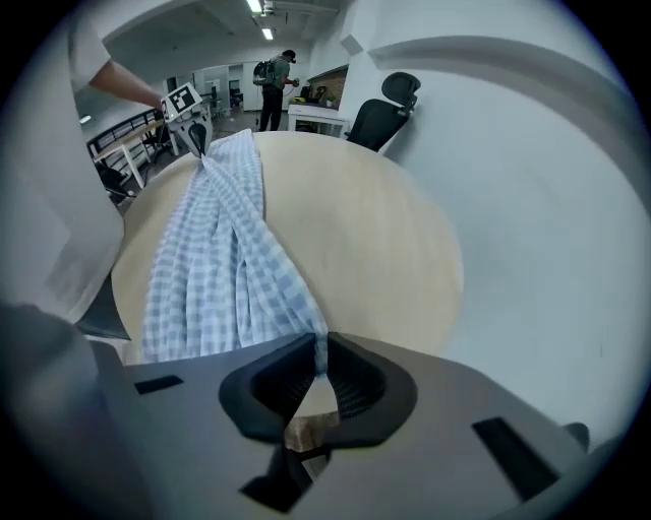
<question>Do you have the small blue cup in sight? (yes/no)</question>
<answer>no</answer>
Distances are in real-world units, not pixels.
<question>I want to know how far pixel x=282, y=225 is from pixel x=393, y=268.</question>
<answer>21.0 centimeters</answer>
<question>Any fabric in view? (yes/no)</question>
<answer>yes</answer>
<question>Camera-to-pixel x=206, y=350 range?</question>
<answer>13.0 centimeters</answer>
